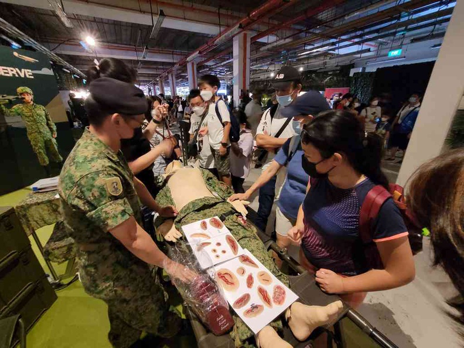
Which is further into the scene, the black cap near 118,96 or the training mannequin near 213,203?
the training mannequin
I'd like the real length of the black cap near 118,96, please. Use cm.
roughly 22.9 cm
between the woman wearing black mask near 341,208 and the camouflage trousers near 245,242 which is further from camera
the camouflage trousers
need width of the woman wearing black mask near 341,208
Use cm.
roughly 41.6 cm
